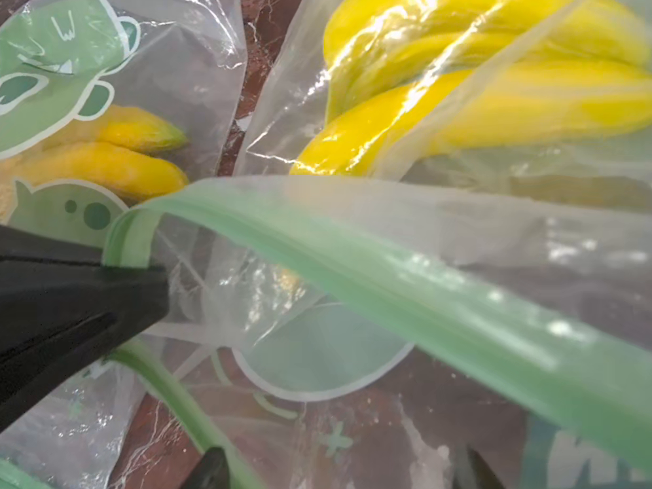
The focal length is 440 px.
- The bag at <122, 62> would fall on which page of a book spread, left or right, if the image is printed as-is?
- left
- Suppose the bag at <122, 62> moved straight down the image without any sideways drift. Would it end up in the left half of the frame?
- yes
